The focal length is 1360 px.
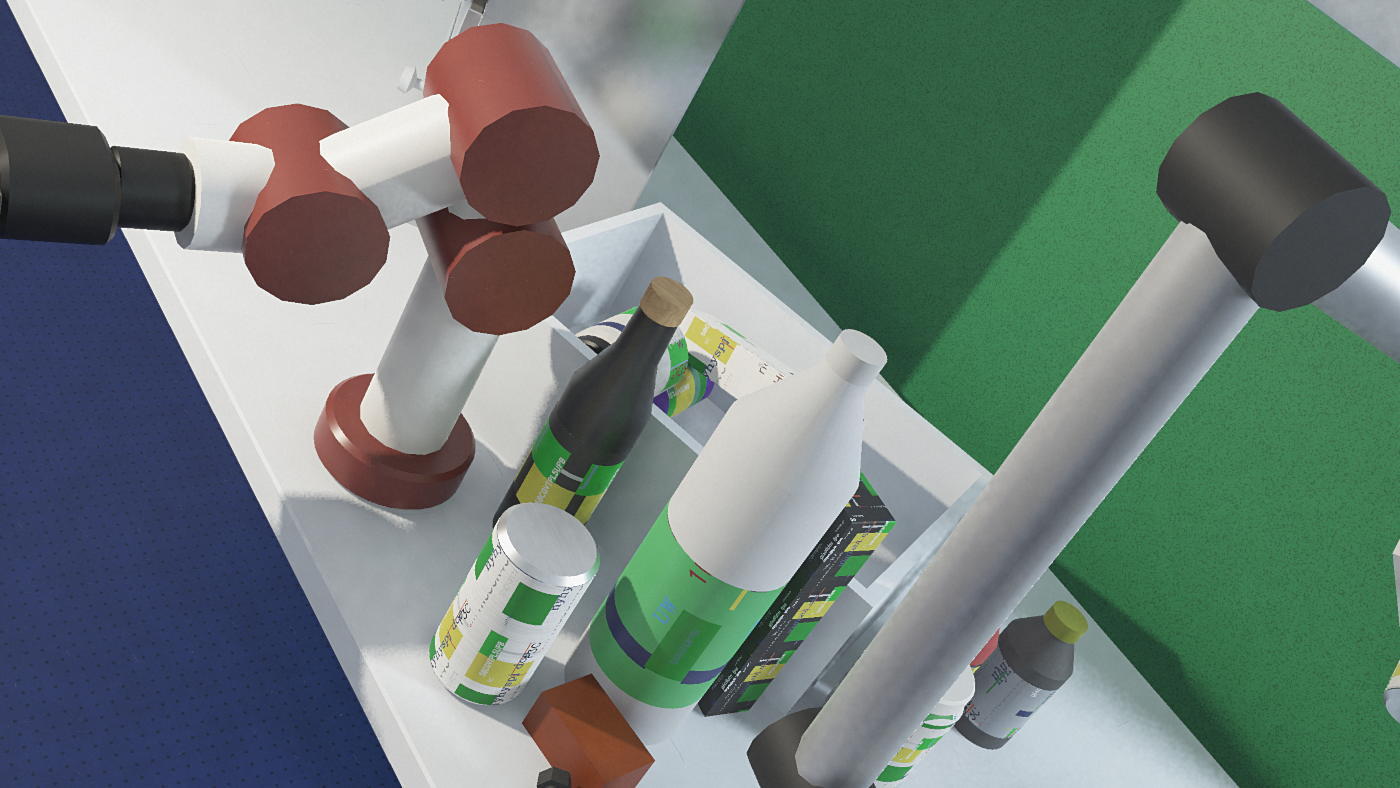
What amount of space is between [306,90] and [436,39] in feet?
0.843

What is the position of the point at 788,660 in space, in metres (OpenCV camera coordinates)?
(0.062, 0.187, 0.956)

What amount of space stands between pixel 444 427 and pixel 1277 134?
591 millimetres

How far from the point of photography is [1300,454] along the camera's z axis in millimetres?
1197

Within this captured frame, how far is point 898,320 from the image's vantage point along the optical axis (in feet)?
4.942

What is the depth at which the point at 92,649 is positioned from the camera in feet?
5.638

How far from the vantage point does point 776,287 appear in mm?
1466

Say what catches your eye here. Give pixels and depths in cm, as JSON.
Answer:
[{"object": "block", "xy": [587, 736], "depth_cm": 82.6}]

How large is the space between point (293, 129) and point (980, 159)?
0.816 m

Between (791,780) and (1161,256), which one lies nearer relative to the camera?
(1161,256)

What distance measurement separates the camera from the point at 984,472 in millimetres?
1119

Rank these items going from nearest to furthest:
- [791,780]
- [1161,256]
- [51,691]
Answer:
1. [1161,256]
2. [791,780]
3. [51,691]

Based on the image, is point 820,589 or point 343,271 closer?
point 343,271

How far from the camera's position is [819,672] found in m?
0.945

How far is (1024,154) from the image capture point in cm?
138.2

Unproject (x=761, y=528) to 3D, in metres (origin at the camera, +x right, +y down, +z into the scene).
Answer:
(0.035, 0.076, 0.773)

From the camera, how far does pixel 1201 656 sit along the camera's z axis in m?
1.272

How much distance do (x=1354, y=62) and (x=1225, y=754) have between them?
2.055 feet
